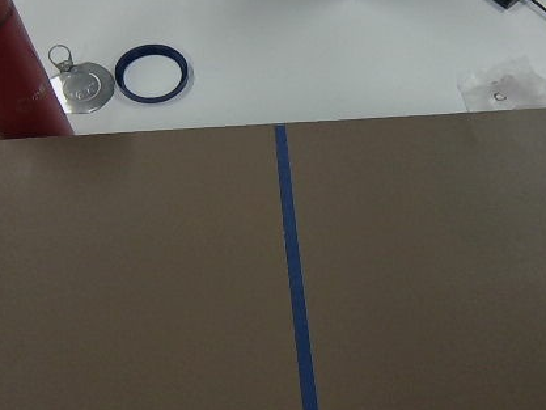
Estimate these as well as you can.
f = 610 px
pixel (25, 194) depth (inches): 19.7
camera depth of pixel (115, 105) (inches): 24.7
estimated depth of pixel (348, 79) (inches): 25.7
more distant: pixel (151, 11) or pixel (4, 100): pixel (151, 11)
